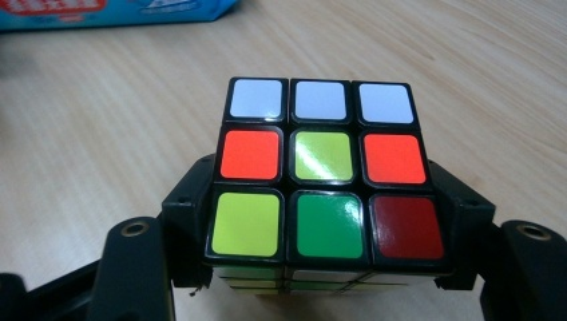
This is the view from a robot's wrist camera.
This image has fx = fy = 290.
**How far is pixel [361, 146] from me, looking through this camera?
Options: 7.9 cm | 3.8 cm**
7.9 cm

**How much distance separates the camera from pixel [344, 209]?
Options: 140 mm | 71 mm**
71 mm

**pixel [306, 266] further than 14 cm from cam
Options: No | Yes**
No

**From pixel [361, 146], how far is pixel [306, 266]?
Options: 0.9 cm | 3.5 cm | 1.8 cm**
3.5 cm

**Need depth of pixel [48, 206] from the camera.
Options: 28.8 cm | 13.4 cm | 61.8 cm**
13.4 cm

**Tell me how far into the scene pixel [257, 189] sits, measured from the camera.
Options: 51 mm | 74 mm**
74 mm

